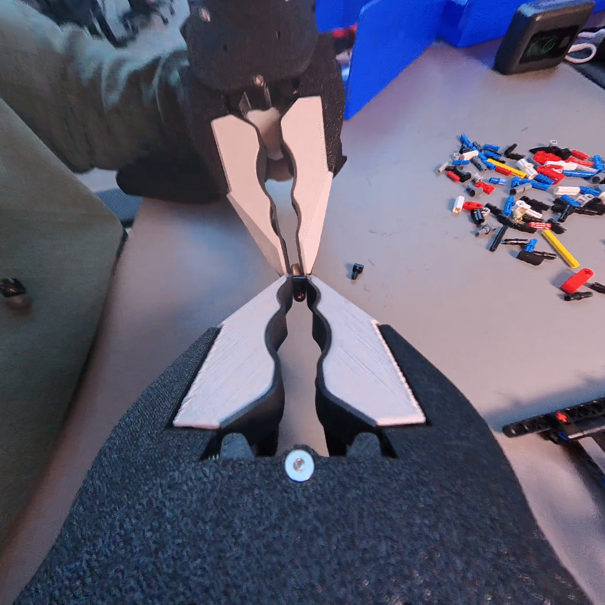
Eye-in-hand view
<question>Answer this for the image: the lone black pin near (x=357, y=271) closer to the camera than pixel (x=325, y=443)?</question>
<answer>no</answer>
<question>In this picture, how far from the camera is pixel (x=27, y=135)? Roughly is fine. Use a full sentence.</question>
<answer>The distance between the lens and pixel (x=27, y=135) is 21 cm.</answer>
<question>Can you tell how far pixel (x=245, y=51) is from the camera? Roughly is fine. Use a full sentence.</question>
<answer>The camera is separated from pixel (x=245, y=51) by 14 cm.</answer>
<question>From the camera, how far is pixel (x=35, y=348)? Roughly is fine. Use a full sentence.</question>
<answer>The camera is separated from pixel (x=35, y=348) by 17 cm.</answer>
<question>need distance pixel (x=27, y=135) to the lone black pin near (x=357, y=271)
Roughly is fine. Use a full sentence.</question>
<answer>The straight-line distance between pixel (x=27, y=135) and the lone black pin near (x=357, y=271) is 30 cm.</answer>
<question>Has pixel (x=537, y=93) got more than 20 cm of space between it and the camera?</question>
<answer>yes</answer>
